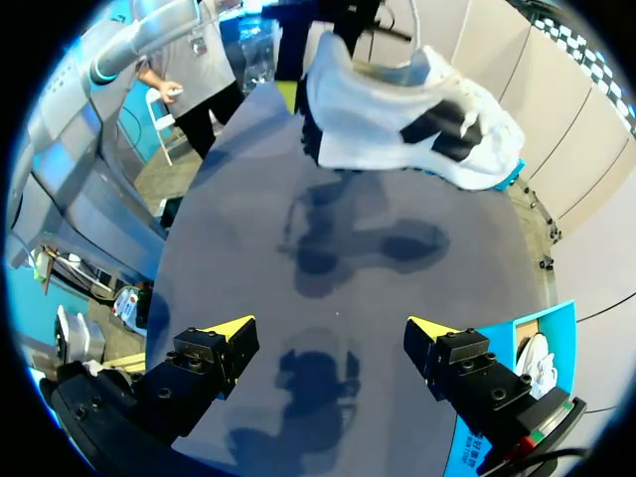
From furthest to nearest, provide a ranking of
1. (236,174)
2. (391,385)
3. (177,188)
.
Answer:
(177,188) → (236,174) → (391,385)

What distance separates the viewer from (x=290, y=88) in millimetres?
147

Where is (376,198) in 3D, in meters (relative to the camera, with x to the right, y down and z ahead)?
(0.098, -0.103, 0.450)

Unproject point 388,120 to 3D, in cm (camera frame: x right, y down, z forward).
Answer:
(4.5, -9.9, 14.3)

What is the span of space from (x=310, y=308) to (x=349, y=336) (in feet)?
0.265

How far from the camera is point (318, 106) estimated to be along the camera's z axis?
14.3 centimetres

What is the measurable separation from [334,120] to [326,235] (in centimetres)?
26.8

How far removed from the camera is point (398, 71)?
0.364 ft

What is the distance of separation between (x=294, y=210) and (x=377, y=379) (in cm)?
35.9

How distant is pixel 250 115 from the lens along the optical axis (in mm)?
592

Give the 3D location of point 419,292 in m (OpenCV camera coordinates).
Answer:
(0.165, 0.090, 0.363)

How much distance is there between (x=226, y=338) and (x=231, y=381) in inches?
0.82

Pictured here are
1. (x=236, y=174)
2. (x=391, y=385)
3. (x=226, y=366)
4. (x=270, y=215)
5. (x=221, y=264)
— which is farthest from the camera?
(x=236, y=174)

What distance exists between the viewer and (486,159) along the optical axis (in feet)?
0.520

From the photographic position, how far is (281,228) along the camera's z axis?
0.406m

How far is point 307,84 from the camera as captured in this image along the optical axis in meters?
0.141

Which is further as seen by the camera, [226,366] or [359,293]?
[359,293]

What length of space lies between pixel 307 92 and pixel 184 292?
40.1cm

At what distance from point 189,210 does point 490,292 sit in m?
0.728

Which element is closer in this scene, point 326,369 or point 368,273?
point 326,369

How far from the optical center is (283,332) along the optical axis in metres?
0.322

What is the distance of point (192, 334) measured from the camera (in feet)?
0.227

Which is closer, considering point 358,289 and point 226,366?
point 226,366
